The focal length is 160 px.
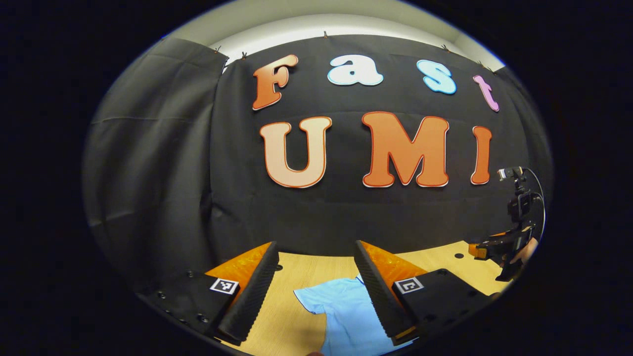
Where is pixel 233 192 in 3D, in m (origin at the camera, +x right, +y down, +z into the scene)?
(-0.376, 0.057, 0.647)

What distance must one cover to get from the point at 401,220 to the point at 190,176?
0.919 meters

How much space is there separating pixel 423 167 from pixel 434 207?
21.1 centimetres

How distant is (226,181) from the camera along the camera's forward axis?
2.081ft

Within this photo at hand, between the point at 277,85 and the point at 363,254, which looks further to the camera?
the point at 277,85

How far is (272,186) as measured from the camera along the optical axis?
66.1cm

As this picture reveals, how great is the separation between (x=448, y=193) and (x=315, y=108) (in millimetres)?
704

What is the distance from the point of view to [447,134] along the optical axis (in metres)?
0.458

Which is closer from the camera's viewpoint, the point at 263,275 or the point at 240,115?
the point at 263,275

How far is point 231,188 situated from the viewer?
2.111 ft

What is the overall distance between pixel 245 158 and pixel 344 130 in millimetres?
447

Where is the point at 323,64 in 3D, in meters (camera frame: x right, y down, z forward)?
(0.034, -0.619, 0.544)

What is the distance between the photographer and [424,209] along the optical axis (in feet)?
1.778

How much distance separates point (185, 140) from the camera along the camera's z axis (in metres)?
0.483

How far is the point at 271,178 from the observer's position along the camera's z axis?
65.1cm

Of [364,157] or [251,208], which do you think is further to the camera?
[251,208]

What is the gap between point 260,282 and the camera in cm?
8.4

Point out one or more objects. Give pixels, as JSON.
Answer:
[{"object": "shirt", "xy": [346, 309]}]
